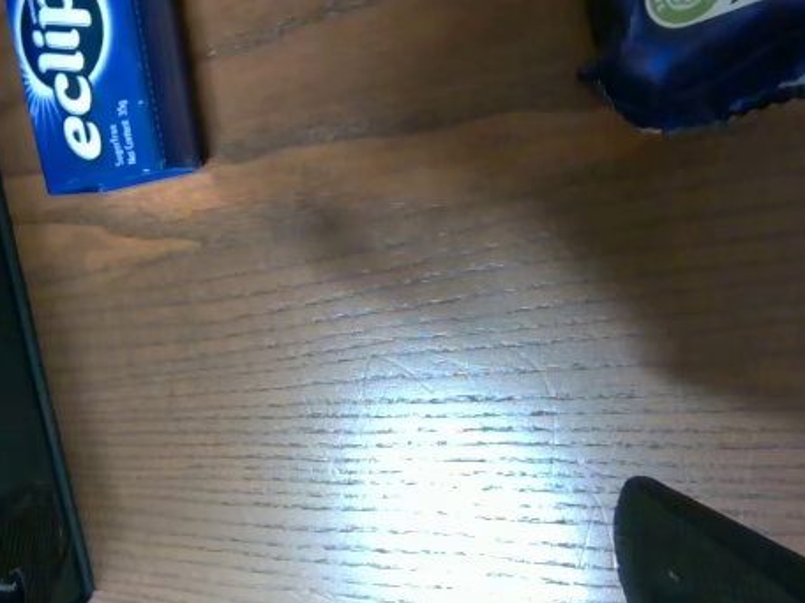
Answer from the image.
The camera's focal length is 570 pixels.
Operator: In your own frame, how far and which ways do you need to move to touch the Oreo packet seen at (x=705, y=60)? Reply in plain English.
Robot: Along the gripper's own axes, the Oreo packet seen at (x=705, y=60) is offset from the fingertips by 6.0 cm right, 7.0 cm up and 2.7 cm forward.
